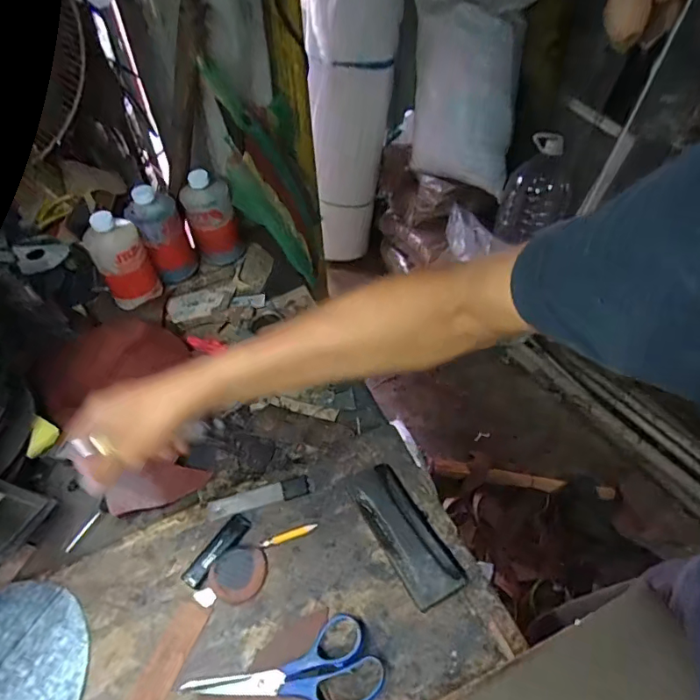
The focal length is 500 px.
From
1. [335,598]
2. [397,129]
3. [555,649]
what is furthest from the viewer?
[397,129]

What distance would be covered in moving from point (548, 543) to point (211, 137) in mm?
1265

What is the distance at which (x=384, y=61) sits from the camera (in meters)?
1.585

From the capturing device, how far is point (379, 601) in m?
0.489

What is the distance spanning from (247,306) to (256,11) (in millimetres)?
421

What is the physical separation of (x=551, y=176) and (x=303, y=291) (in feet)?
3.589

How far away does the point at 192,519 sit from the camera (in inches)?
21.93

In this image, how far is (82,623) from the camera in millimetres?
498

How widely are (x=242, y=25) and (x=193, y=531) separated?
2.226 feet

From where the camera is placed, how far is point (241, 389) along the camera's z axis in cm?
40.0

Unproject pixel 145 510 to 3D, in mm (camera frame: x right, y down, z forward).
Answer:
(-237, 187, 583)

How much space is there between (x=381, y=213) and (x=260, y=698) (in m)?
1.854

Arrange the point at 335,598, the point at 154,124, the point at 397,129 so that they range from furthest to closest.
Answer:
the point at 397,129
the point at 154,124
the point at 335,598

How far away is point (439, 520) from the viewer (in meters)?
0.539

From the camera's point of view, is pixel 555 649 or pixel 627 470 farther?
pixel 627 470

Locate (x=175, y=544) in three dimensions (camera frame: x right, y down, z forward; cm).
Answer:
(-18.7, 20.8, 53.9)

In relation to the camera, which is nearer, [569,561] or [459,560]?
[459,560]

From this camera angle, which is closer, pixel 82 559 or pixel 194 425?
pixel 194 425

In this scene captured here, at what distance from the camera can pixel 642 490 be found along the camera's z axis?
4.649ft

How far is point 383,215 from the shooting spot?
6.663ft

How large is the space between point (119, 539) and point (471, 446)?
1193 mm

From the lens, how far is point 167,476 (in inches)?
23.41

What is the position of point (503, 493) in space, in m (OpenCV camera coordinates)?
(0.438, 0.408, 1.433)
